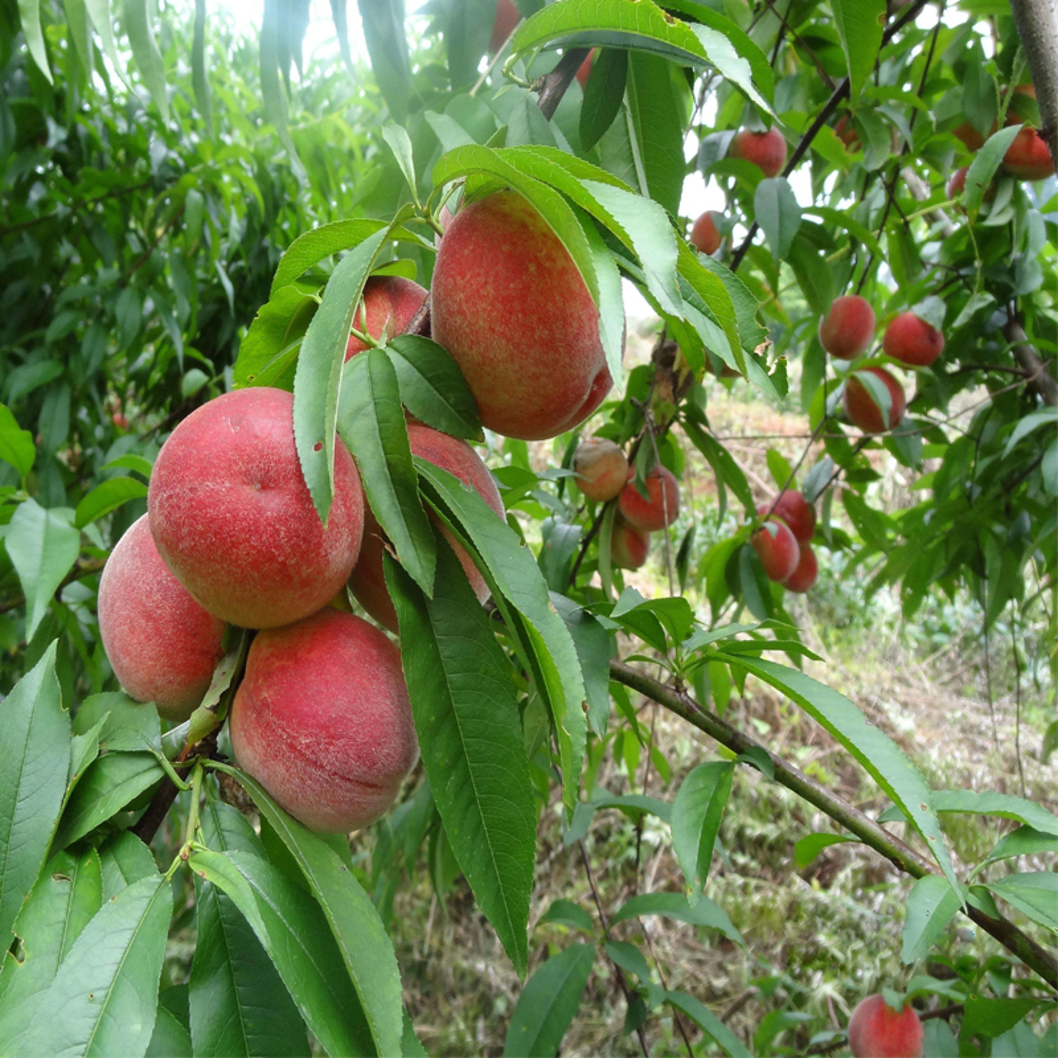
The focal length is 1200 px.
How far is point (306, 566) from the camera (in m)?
0.335
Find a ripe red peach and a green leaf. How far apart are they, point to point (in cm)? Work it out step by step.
Ripe red peach: pixel (517, 320), depth ≈ 35.8 cm
Green leaf: pixel (470, 739), depth ≈ 34.0 cm
Gap in the image plane ≈ 12.2 cm
Depth gap = 35.8 − 34.0 = 1.8 cm
Distance = √(gap in the image plane² + depth gap²) = √(12.2² + 1.8²) = 12.3 cm
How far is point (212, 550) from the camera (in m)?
0.331
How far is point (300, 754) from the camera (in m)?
0.346
